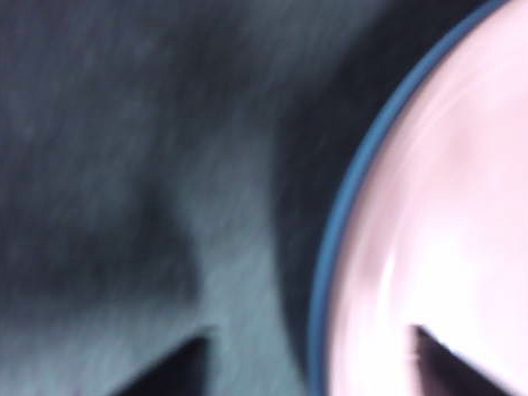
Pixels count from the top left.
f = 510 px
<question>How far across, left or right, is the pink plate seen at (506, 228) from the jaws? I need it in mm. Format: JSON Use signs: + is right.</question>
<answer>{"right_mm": 63}</answer>
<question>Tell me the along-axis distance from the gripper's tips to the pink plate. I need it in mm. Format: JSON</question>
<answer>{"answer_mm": 52}</answer>
